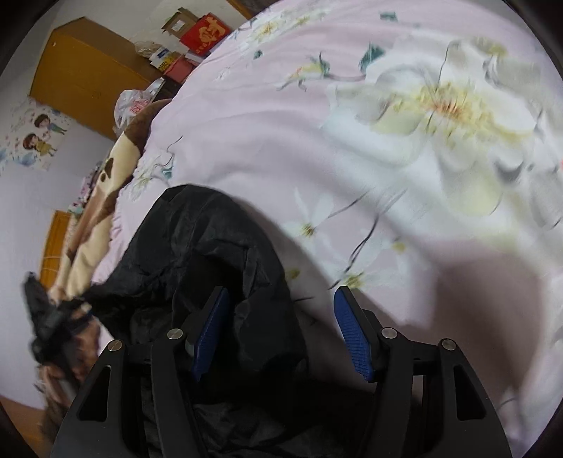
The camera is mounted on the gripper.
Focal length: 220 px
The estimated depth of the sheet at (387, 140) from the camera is 11.5 cm.
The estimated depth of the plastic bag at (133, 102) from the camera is 109.0 cm.
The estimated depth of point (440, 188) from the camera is 8.7 cm.
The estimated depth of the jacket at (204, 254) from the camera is 15.3 cm.
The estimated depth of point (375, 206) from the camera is 11.4 cm.
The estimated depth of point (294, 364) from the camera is 10.1 cm.
